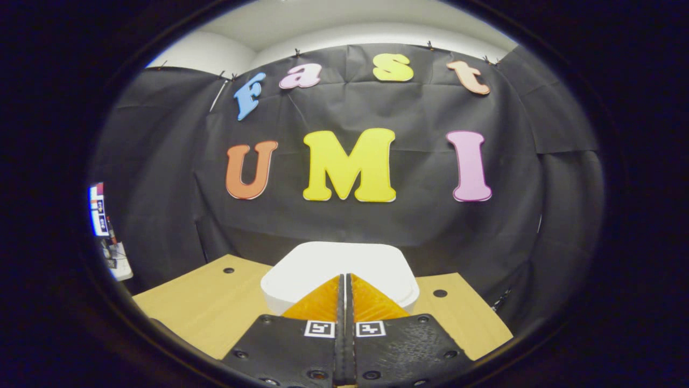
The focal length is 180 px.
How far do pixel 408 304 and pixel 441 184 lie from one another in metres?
0.511

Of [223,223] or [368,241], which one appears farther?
[223,223]

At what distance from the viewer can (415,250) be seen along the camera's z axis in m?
0.586

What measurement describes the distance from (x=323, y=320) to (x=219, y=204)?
916 millimetres

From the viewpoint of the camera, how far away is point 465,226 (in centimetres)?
53.3

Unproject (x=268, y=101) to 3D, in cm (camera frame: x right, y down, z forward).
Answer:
(-41.0, -58.2, 68.5)

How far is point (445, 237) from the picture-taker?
1.828 feet

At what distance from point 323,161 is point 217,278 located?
29.03 inches

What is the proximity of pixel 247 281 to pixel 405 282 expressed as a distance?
64.6 centimetres

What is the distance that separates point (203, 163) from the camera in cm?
70.7

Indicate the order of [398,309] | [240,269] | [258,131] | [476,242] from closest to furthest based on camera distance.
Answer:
1. [398,309]
2. [476,242]
3. [240,269]
4. [258,131]

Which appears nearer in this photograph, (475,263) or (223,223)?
(475,263)

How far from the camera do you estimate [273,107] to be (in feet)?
2.243

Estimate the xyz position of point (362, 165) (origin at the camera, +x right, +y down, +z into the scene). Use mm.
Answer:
(56, -141, 609)

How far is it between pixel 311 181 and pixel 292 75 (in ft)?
2.330

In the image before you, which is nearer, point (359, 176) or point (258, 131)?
point (359, 176)

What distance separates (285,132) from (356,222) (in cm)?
53.7

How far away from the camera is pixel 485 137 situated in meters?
0.465

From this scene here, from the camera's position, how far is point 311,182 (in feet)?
2.138

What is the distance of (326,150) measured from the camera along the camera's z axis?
63.2 cm

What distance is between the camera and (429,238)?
1.862ft

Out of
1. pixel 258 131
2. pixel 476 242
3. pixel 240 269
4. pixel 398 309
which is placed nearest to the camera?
pixel 398 309

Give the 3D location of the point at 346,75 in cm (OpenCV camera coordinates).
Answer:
(0.0, -67.5, 61.0)
